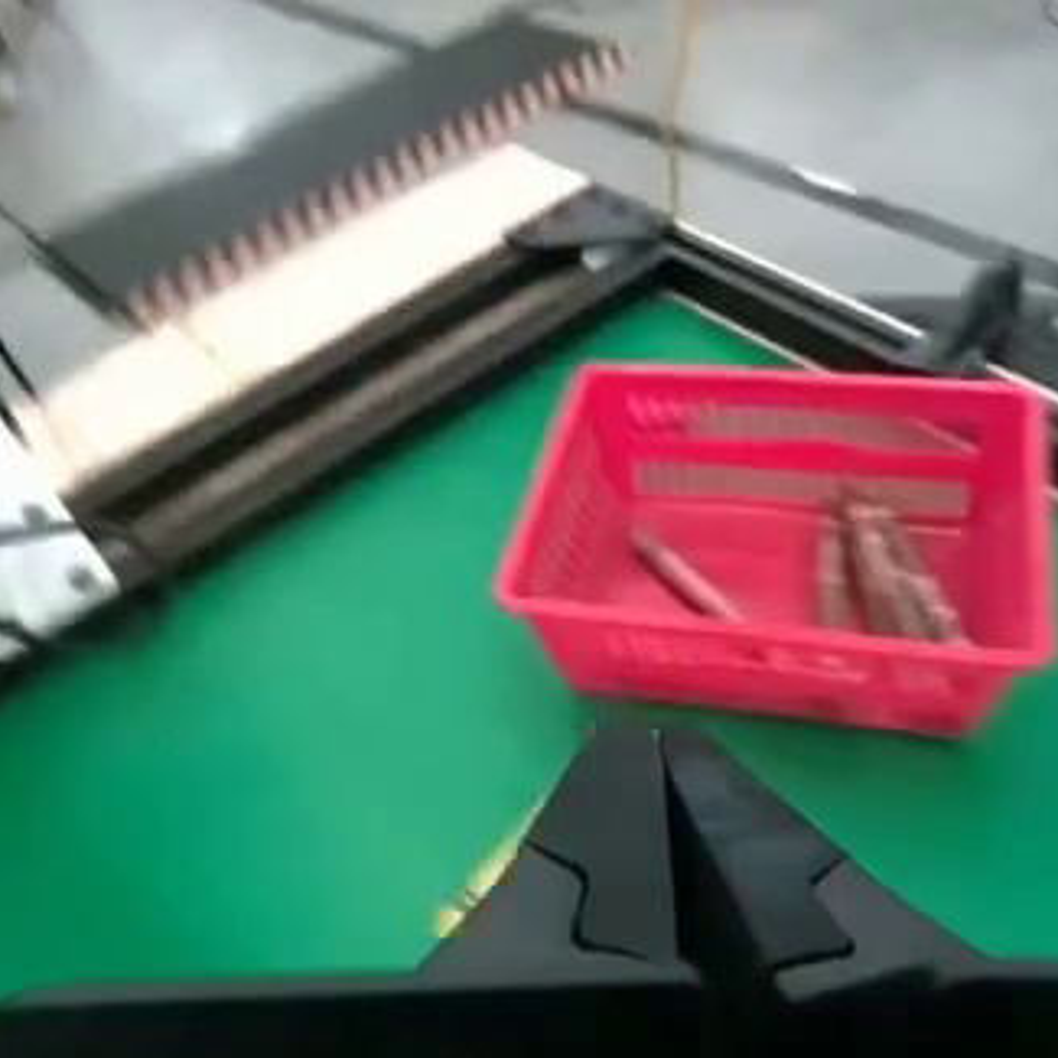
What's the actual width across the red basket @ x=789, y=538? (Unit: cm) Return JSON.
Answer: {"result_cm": 15}
